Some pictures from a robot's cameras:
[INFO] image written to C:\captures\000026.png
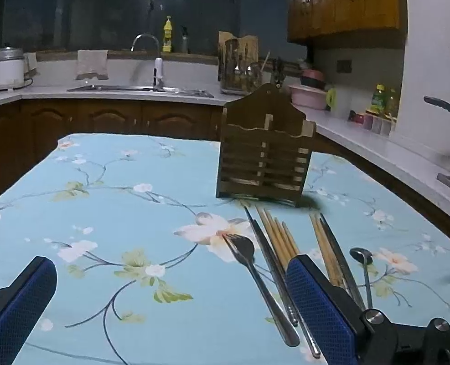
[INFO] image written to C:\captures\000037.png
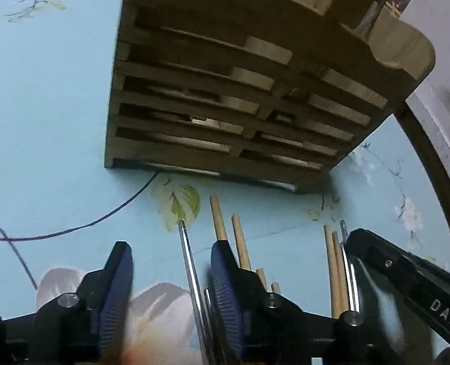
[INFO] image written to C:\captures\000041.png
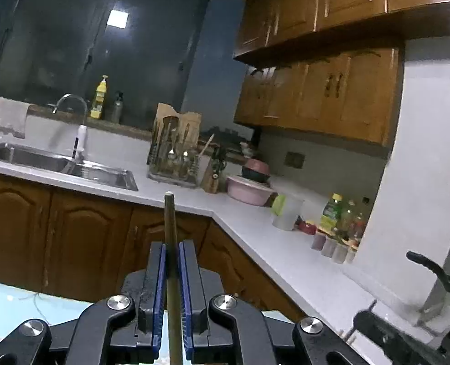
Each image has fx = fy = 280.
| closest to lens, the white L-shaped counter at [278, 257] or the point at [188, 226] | white L-shaped counter at [278, 257] |
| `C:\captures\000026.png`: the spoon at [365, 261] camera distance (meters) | 0.321 |
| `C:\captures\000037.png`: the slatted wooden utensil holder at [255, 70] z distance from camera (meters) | 0.106 |
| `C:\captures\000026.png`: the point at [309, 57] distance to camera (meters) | 2.066 |
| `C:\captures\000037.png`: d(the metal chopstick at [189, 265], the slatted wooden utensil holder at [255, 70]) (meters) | 0.098 |
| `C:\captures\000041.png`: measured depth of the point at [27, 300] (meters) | 0.376 |
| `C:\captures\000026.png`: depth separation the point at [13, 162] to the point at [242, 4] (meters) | 0.656 |
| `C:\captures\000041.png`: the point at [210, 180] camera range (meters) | 1.646 |
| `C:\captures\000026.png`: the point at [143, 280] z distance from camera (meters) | 0.245 |
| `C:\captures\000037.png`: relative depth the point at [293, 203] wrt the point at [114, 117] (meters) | 0.076 |
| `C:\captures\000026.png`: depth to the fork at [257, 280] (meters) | 0.273 |
